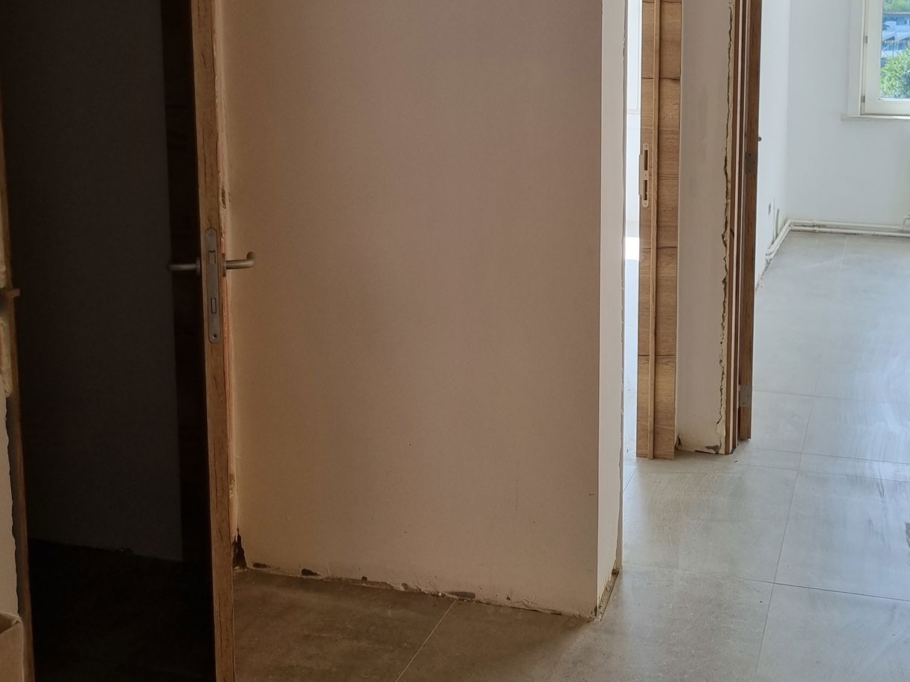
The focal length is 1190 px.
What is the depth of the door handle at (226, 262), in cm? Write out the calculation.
Opposite edges: (169, 271), (254, 260)
True span ~ 18.2 cm
Span in pixels = sqrt((254 - 169)**2 + (271 - 260)**2) = 86 px
Distance from the camera = focal length * true span / span in pixels = 1190 * 18.2 / 86 = 251.8 cm
